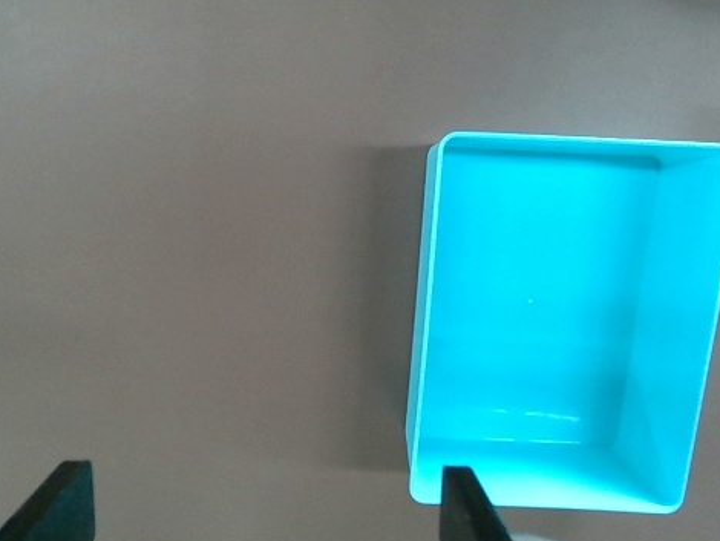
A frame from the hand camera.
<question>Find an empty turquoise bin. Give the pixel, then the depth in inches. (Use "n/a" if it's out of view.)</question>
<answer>(576, 321), 24.1 inches</answer>
